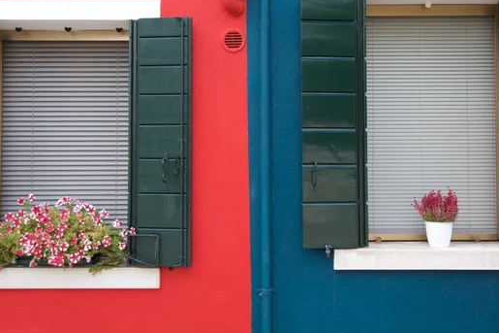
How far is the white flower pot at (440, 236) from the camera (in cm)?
378.7
